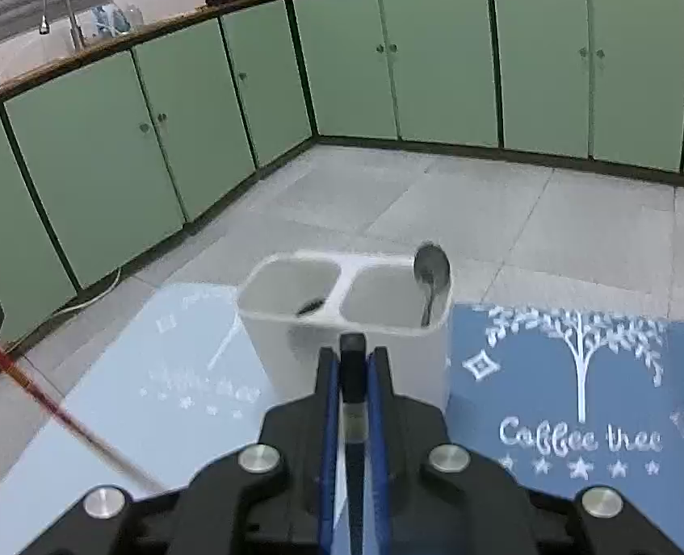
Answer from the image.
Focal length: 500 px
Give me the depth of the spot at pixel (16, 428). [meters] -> Depth: 1.124 meters.
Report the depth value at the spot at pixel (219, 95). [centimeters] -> Somewhere near 181.3 centimeters.
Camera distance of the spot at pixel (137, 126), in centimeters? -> I'd estimate 153.3 centimeters.
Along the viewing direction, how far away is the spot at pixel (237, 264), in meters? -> 1.615 meters or so.
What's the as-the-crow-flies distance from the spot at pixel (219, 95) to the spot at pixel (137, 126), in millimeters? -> Approximately 407 millimeters.
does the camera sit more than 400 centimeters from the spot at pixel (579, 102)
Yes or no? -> No
